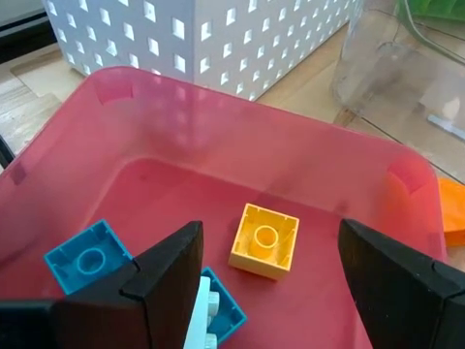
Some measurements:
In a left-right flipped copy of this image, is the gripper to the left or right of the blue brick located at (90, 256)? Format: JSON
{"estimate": "left"}
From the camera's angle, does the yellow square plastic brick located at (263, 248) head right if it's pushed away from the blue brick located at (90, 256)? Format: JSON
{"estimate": "yes"}
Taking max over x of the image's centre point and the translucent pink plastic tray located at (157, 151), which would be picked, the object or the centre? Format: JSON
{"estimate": "the centre"}
